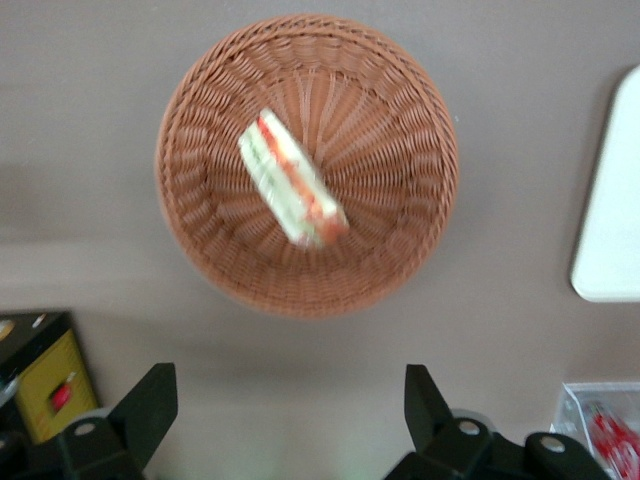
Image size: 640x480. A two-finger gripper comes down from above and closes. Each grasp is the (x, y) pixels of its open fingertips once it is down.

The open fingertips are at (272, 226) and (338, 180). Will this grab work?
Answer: Yes

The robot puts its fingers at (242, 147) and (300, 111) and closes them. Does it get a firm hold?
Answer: No

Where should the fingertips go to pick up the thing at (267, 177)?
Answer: [[265, 229], [334, 166]]

